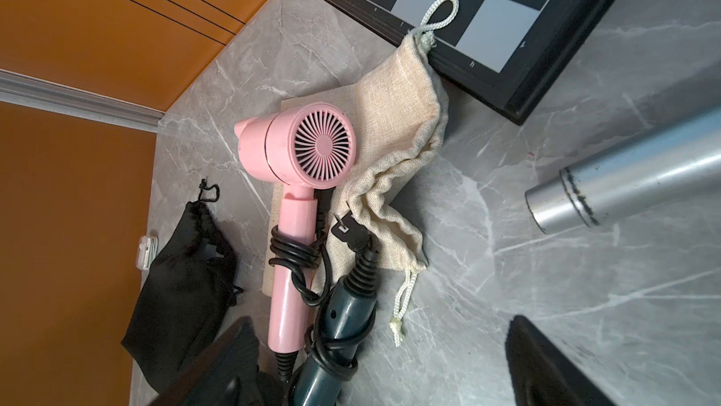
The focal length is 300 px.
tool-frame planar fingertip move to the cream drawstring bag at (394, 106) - 9 mm right, 20 mm up
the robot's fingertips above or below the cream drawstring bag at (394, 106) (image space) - below
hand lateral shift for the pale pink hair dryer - 67 mm left
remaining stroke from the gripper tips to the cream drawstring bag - 165 mm
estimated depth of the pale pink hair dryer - 232 mm
